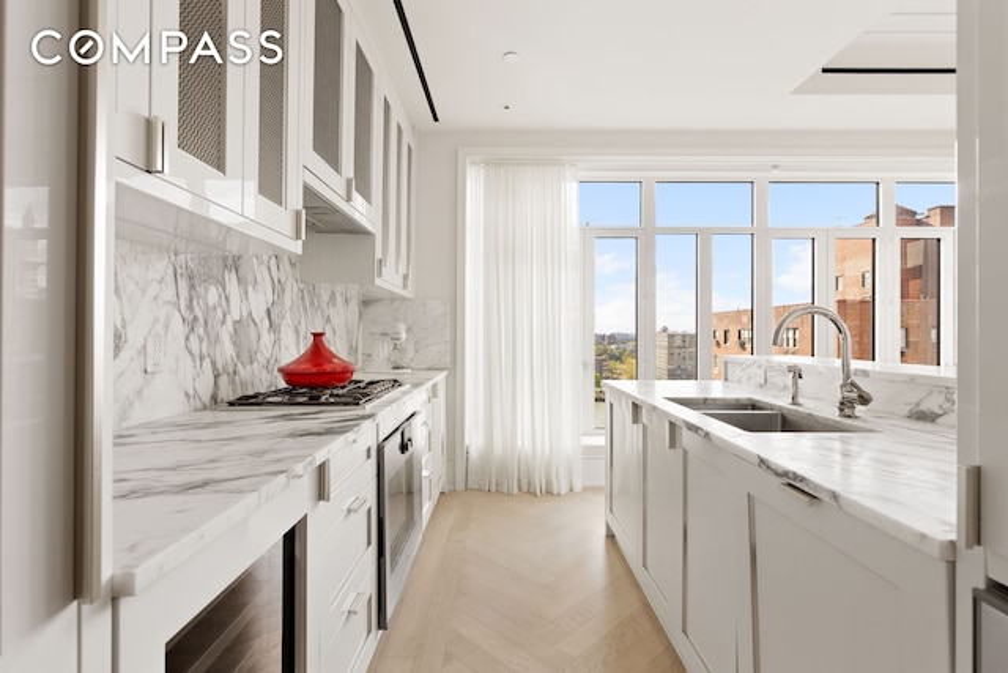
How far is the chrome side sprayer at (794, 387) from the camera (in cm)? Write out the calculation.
Edges: (794, 364), (796, 405)
Real size ≈ 15.9 cm
Size in the image = √((796 − 794)² + (405 − 364)²) = 41 px
Focal length ≈ 550 px
Depth = focal length × real size ÷ size in the image = 550 × 15.9 ÷ 41 = 213.3 cm
